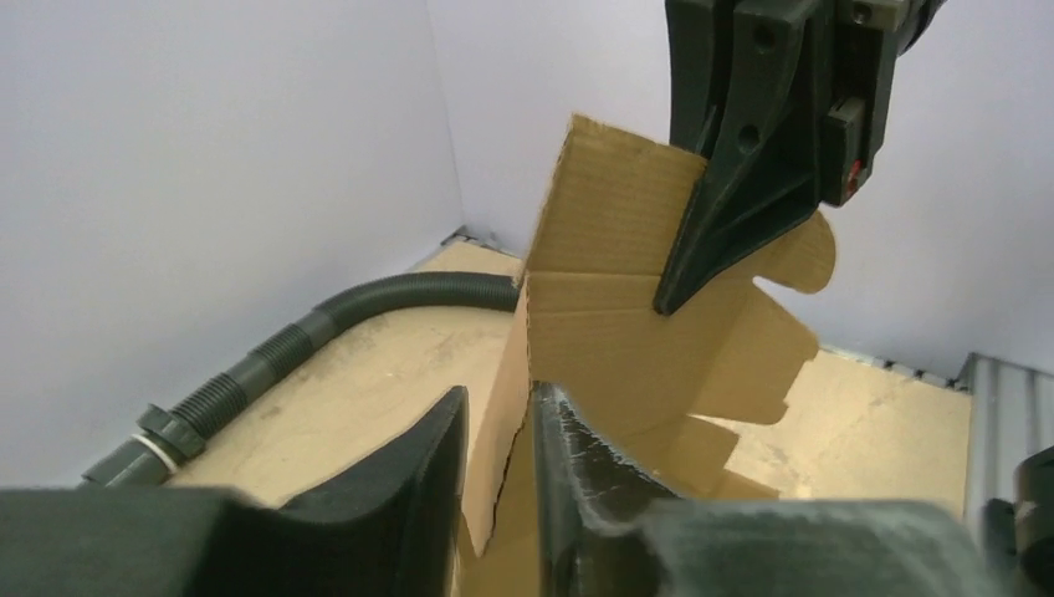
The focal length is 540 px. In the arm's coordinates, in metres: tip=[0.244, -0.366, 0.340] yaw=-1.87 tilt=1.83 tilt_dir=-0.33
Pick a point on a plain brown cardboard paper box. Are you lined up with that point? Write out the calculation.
Plain brown cardboard paper box: pixel (649, 370)
Going straight down, the gripper lands at: (513, 428)
Gap right in the picture ≈ 0.056 m
Gap up in the picture ≈ 0.083 m
Picture right, in the arm's axes = (cos(yaw), sin(yaw)) = (cos(-1.87), sin(-1.87)) = (-0.295, -0.956)
Picture up, in the arm's axes = (-sin(yaw), cos(yaw)) = (0.956, -0.295)
Move = gap right × picture right + gap up × picture up = 0.056 × (-0.295, -0.956) + 0.083 × (0.956, -0.295) = (0.063, -0.078) m
Goal = tip + move = (0.244, -0.366) + (0.063, -0.078) = (0.307, -0.444) m
Length of the move = √(0.063² + (-0.078)²) = 0.100 m
Lined up (within 0.02 m)? 0.100 ≥ 0.02, so no
